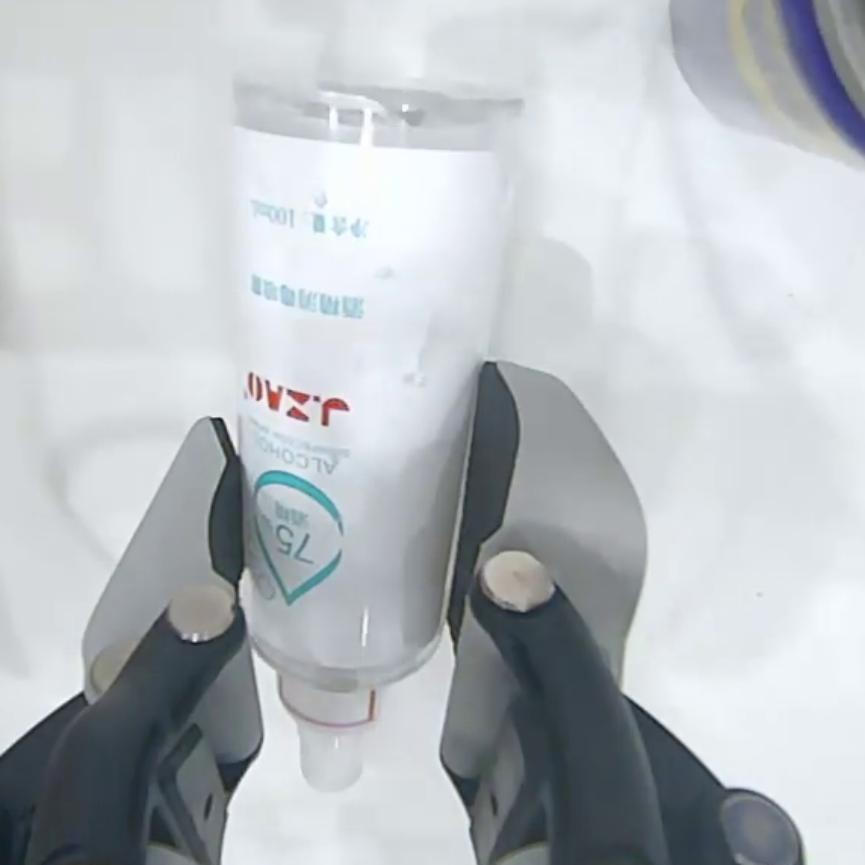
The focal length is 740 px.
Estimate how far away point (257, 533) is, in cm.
11.2
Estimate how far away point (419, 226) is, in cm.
8.8
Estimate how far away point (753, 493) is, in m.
0.150
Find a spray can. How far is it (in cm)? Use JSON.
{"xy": [372, 200], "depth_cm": 8.6}
